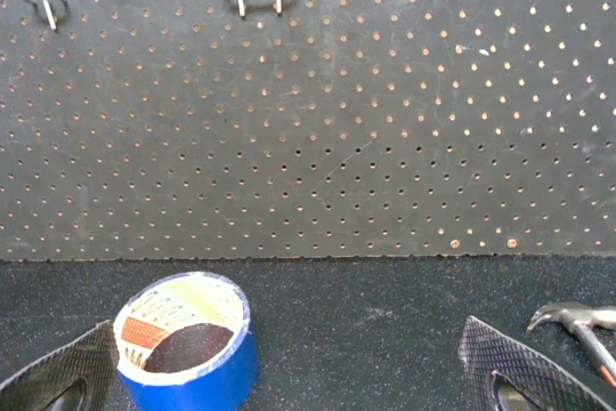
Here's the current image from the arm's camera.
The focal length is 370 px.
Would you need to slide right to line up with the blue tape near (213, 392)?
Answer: Nope
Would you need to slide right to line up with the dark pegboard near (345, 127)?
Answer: Yep
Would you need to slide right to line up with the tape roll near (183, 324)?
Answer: Nope
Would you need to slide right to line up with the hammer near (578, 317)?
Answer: Yep
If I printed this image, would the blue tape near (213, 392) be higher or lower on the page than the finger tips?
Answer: Lower
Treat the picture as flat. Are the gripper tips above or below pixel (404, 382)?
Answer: Above
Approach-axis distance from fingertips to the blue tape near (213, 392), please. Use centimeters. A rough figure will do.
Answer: Around 7 cm
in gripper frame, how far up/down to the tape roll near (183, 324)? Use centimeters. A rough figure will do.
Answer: 15 cm down
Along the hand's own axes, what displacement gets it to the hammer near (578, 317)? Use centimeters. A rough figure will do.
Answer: 20 cm right / 12 cm down / 13 cm forward
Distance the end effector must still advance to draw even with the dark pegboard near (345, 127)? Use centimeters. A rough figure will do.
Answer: Around 24 cm
